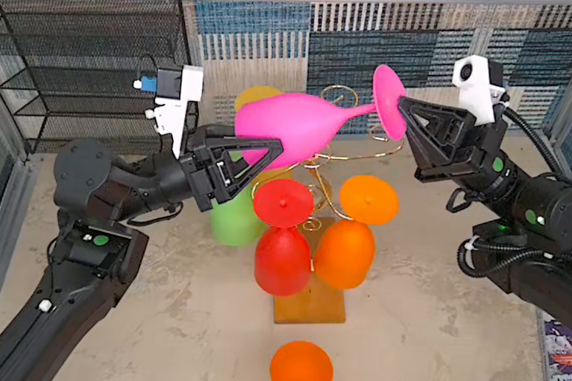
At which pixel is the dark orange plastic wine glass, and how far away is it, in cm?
(301, 374), 79.6 cm
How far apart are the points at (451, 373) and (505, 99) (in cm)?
47.7
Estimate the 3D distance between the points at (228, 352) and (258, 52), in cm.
57.6
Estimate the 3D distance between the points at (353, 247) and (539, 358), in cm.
41.0
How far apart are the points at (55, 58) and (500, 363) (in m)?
0.986
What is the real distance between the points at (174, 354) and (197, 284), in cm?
13.1
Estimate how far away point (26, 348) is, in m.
0.478
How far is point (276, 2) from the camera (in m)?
1.025
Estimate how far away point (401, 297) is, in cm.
99.4
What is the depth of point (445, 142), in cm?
58.0
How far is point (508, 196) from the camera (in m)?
0.611
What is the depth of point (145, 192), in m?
0.585
